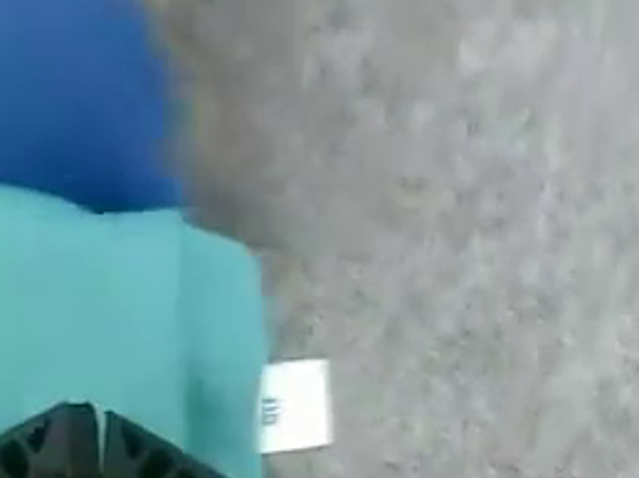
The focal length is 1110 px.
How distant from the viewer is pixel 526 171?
0.720ft

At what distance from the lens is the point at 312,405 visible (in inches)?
8.23

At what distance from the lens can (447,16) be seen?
8.58 inches

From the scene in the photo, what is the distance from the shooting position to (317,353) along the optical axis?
210 millimetres

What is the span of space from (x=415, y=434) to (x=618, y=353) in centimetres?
4.2

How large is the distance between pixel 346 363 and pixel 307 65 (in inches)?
2.23

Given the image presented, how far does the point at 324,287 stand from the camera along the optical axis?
21.1 cm

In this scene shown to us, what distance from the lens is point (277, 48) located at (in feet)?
0.693

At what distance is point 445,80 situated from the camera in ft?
0.713

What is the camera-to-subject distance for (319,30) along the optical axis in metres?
0.213

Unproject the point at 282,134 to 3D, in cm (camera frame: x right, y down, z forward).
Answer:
(-0.7, -2.0, 21.0)

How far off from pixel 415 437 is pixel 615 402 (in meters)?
0.039

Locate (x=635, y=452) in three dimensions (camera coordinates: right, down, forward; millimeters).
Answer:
(59, 41, 221)

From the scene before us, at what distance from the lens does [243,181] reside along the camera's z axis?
209 millimetres

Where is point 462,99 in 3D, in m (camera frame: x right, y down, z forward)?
(0.027, -0.026, 0.218)
